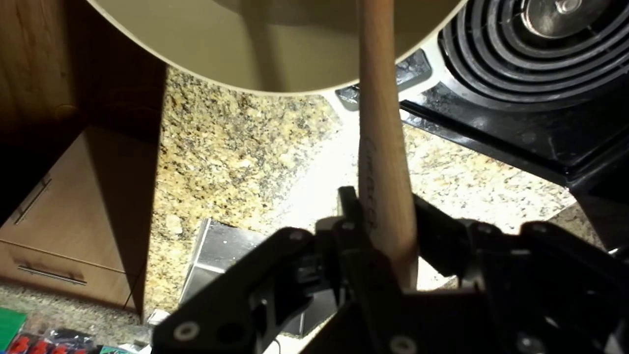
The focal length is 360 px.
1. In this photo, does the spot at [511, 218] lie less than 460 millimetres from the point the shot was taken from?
no
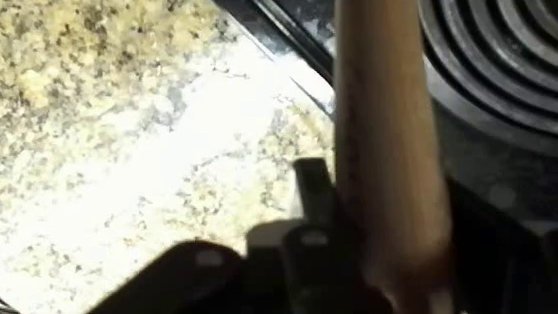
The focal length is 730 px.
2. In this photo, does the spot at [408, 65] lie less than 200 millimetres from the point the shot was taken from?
yes
